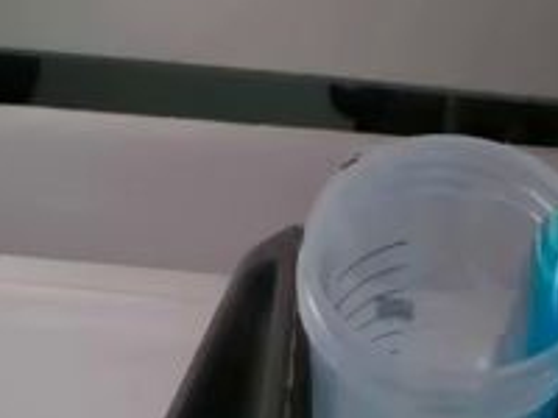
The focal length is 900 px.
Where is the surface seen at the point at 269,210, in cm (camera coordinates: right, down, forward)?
(-1.0, 0.4, 114.2)

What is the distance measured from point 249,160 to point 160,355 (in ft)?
0.986

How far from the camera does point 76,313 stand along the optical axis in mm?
931

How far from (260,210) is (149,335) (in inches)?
10.78

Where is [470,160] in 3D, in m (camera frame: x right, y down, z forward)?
(0.022, -0.006, 0.104)

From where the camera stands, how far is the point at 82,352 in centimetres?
94.6

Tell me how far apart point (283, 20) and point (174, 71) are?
0.212 m

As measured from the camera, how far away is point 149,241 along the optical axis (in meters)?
1.176

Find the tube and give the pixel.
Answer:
(417, 402)

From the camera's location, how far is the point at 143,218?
1169 millimetres

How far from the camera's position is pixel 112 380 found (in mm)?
953

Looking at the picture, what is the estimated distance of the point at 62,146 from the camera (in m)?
1.157

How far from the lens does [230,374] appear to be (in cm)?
9.6

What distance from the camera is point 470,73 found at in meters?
1.534
